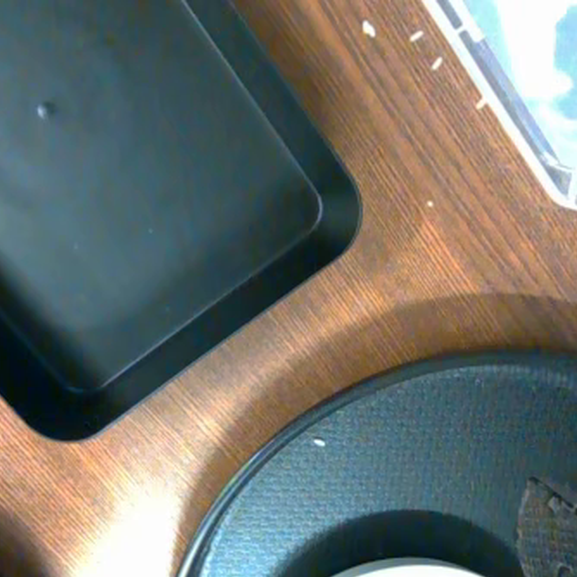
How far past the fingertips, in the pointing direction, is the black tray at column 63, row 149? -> 214 mm.
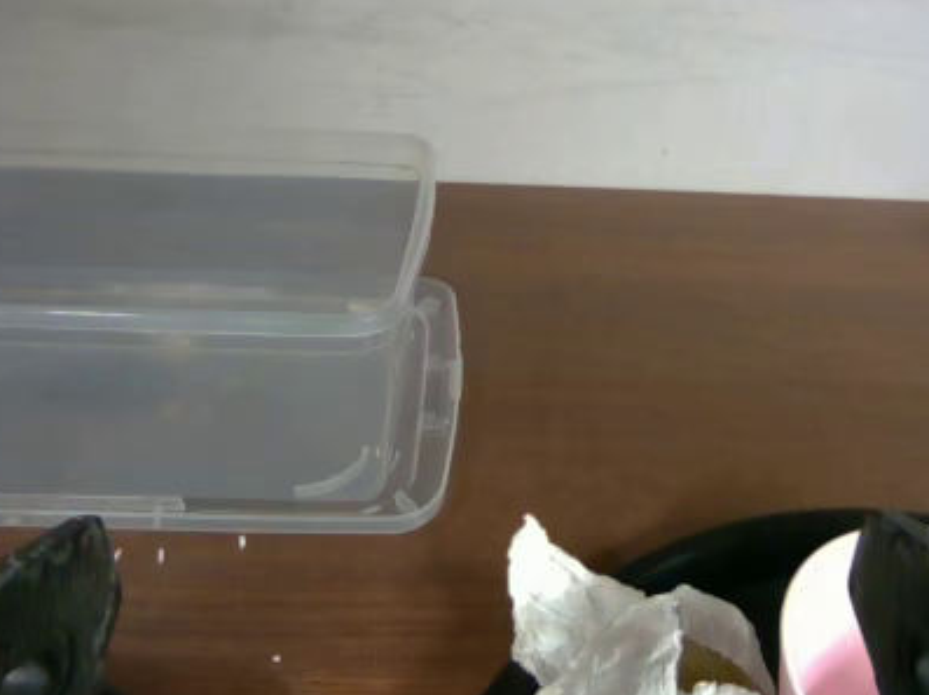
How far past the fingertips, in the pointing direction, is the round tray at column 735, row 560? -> 146 mm.
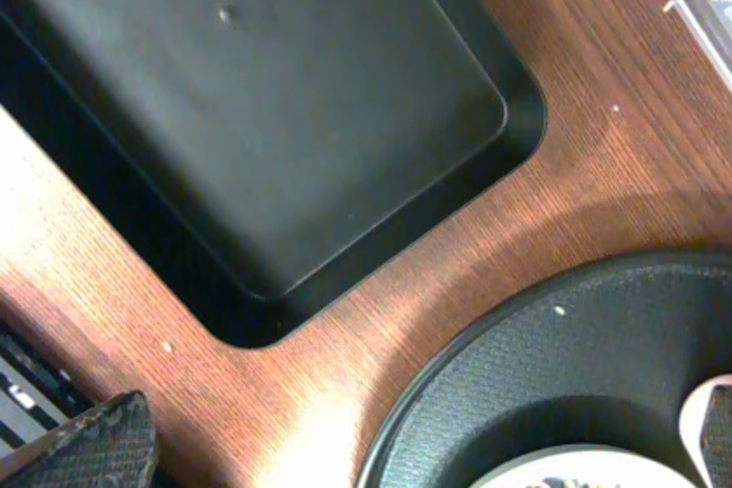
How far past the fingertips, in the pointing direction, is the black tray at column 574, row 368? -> 183 mm.
